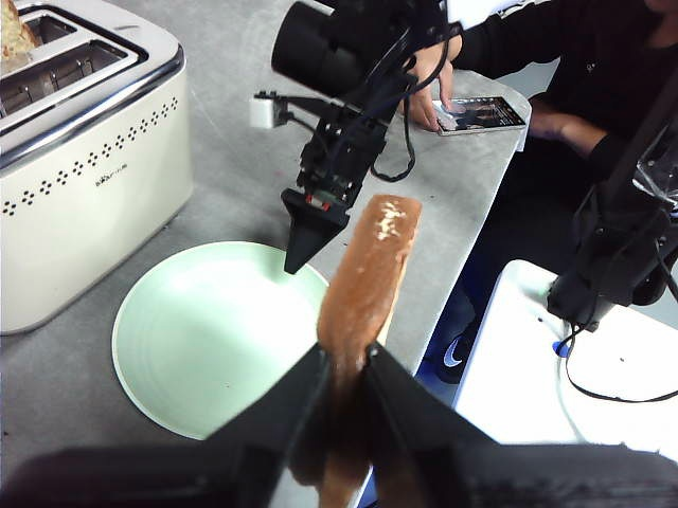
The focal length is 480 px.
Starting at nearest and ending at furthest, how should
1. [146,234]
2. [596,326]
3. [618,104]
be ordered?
[146,234] < [596,326] < [618,104]

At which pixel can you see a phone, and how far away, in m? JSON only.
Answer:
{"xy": [482, 111], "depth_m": 0.784}

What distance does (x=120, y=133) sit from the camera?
369 mm

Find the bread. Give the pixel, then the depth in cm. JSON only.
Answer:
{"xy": [366, 275], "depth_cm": 12.2}

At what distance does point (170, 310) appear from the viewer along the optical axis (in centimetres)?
44.1

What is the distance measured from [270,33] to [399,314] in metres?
0.577

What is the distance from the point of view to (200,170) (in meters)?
0.580

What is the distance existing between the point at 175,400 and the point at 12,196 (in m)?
0.191

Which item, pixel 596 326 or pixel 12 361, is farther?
pixel 596 326

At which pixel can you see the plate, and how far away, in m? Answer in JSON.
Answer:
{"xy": [213, 329], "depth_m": 0.440}

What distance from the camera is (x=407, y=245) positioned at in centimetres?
13.1

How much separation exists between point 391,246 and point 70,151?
0.974ft

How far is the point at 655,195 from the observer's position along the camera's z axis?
39.6 centimetres

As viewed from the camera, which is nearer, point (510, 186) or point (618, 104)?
point (618, 104)

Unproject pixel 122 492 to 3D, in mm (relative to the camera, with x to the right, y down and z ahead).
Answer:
(-24, 25, 52)

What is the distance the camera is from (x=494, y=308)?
21.02 inches

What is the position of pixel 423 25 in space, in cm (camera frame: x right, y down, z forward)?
(5.3, -15.9, 33.6)

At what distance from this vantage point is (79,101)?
1.114 ft

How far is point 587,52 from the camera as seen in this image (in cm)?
82.4

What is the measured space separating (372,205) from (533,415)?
39.3cm
